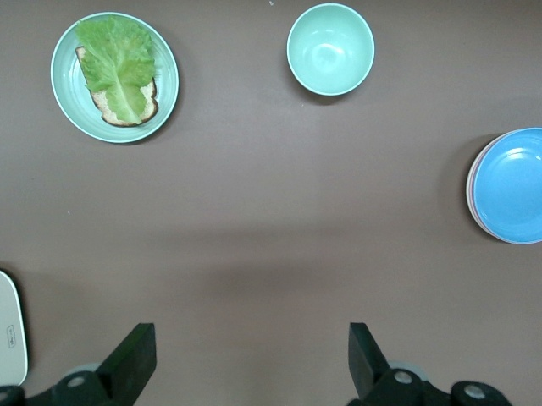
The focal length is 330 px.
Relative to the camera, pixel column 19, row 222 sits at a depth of 56.9 centimeters.
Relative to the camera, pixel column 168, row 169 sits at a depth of 56.5 centimeters.
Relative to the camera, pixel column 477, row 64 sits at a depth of 56.0 centimeters.
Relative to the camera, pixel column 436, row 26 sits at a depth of 54.9 centimeters.
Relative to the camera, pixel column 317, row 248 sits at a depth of 59.3 centimeters.
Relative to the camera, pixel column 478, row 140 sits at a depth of 57.9 centimeters.
